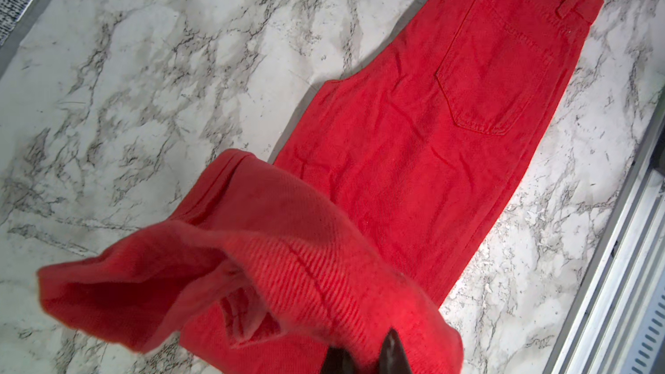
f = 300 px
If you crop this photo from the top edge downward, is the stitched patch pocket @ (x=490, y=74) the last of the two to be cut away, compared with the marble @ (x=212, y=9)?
yes
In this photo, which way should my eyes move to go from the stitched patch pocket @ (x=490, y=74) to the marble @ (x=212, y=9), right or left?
left
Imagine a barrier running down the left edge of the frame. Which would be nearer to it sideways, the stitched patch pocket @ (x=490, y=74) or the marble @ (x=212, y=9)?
the marble
